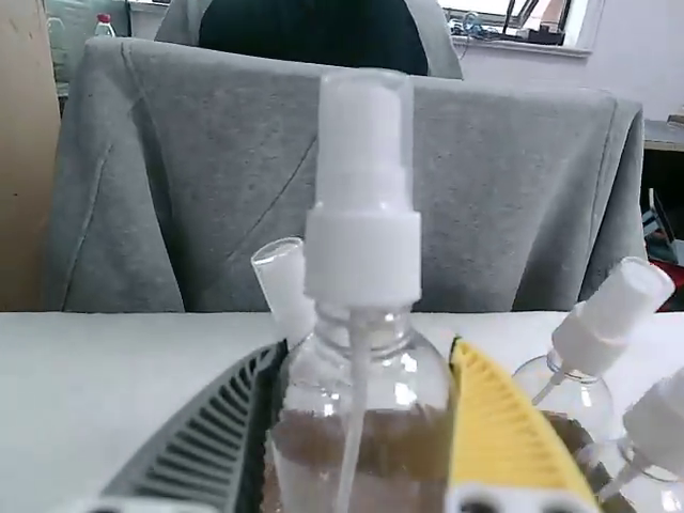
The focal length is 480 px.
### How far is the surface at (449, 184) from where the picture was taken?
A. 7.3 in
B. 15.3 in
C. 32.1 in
B

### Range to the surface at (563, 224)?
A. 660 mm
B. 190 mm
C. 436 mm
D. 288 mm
C

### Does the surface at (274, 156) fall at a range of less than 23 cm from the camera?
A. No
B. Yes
A

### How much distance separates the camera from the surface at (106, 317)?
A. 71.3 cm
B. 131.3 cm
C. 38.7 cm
C

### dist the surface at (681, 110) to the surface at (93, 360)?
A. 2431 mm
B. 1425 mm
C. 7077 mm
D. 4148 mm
A

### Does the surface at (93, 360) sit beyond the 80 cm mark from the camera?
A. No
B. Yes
A

